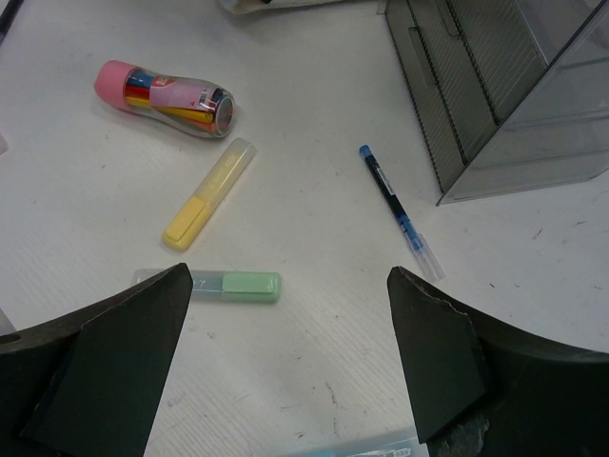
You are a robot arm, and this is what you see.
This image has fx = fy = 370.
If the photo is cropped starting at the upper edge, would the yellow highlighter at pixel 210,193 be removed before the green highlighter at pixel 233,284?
yes

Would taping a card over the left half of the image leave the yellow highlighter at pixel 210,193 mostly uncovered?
no

